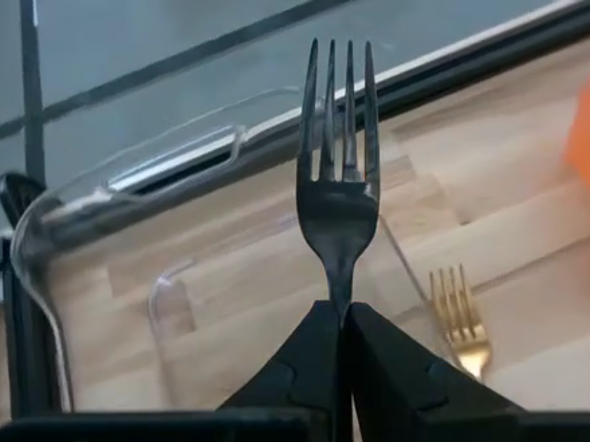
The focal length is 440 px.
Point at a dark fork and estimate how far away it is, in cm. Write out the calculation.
Position in the image: (335, 202)
Opposite edges: (297, 180), (378, 180)
Apparent span = 378 - 297 = 81 px
Physical span ≈ 2.1 cm
Distance from the camera = focal length · physical span / apparent span = 440 · 2.1 / 81 = 11.4 cm
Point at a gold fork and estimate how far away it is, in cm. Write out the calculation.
Position in the image: (457, 315)
Opposite edges: (444, 329), (479, 318)
Apparent span = √((479 - 444)² + (329 - 318)²) = 37 px
Physical span ≈ 2.1 cm
Distance from the camera = focal length · physical span / apparent span = 440 · 2.1 / 37 = 25.0 cm
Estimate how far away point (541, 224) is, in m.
0.27
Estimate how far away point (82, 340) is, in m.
0.30
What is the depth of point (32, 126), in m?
1.64
